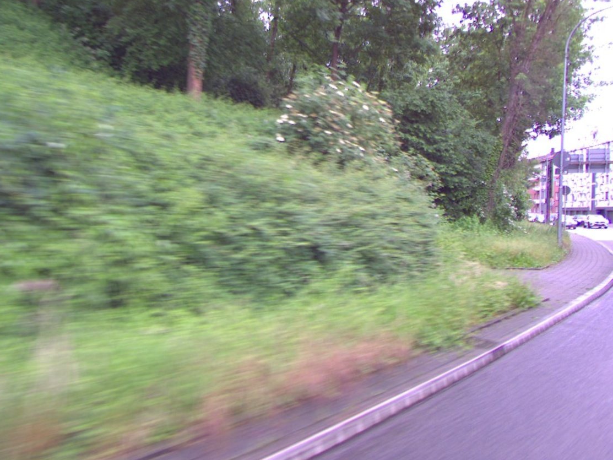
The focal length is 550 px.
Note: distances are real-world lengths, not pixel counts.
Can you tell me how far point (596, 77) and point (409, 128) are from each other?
737 cm

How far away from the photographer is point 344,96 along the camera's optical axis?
14409 millimetres

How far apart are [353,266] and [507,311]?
3194 millimetres

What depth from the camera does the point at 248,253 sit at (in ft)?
19.2

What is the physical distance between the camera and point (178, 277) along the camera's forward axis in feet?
17.4

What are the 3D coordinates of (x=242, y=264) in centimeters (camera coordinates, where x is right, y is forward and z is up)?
(-69, 581, -35)

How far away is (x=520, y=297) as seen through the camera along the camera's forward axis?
911cm

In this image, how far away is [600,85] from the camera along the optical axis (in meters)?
24.3

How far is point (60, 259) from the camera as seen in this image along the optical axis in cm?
421

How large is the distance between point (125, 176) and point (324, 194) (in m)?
2.82

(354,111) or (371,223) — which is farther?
(354,111)

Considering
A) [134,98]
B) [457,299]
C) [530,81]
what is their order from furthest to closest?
[530,81] → [134,98] → [457,299]

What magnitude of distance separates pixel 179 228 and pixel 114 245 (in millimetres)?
1060

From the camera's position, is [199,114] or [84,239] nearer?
[84,239]

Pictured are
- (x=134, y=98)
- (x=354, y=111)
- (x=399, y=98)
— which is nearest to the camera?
(x=134, y=98)

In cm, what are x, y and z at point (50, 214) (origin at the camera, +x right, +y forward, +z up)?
(-228, 461, 13)

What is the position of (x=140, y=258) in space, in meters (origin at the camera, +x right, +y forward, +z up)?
(-1.55, 4.94, -0.26)

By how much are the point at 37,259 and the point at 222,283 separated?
6.83 ft

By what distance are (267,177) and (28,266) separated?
301 cm

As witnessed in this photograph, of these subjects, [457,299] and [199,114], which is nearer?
[457,299]

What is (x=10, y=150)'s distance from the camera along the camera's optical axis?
422cm

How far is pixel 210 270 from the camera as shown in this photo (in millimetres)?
5034

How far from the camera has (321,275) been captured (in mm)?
6070
